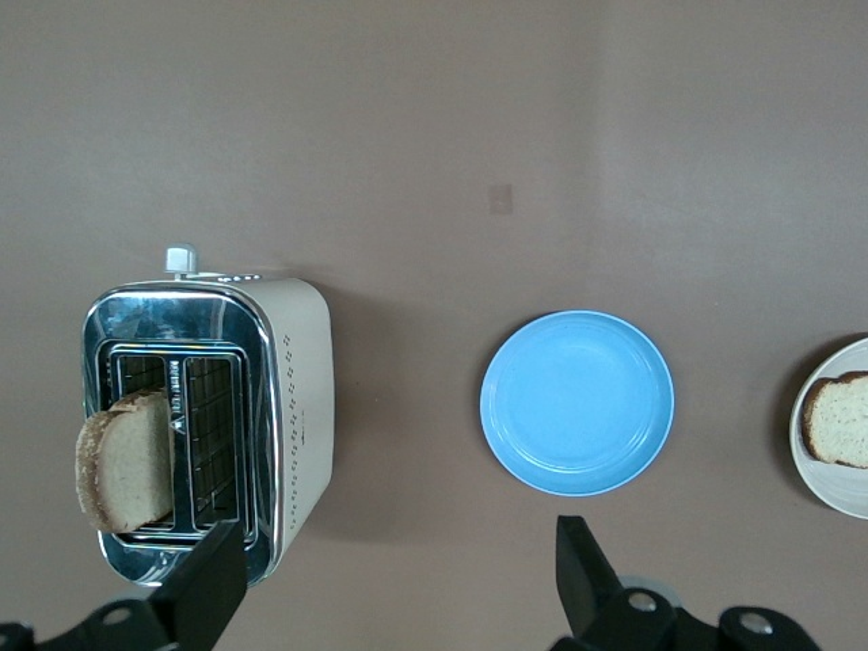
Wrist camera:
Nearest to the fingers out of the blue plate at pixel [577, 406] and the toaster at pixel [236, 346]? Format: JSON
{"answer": "toaster"}
